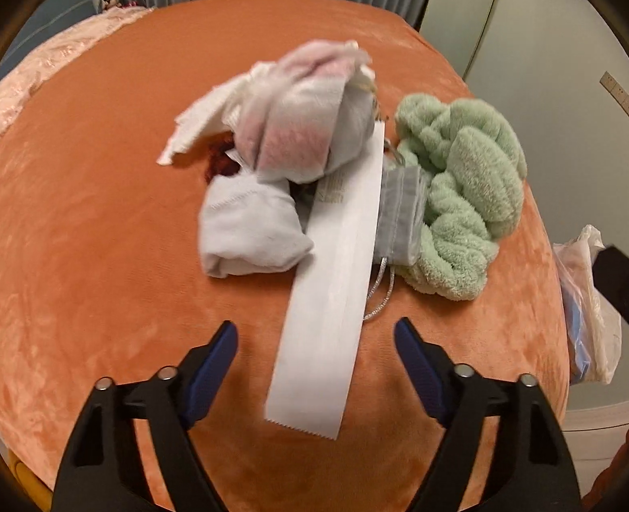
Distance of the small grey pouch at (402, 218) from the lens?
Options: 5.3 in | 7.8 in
5.3 in
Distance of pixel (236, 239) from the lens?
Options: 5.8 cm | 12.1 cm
12.1 cm
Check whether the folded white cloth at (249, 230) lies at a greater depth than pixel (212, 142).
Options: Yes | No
No
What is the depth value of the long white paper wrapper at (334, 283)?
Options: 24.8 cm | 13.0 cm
13.0 cm
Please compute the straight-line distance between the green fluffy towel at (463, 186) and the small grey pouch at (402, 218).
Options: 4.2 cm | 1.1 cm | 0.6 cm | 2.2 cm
4.2 cm
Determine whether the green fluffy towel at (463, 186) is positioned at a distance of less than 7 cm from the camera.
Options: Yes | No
No
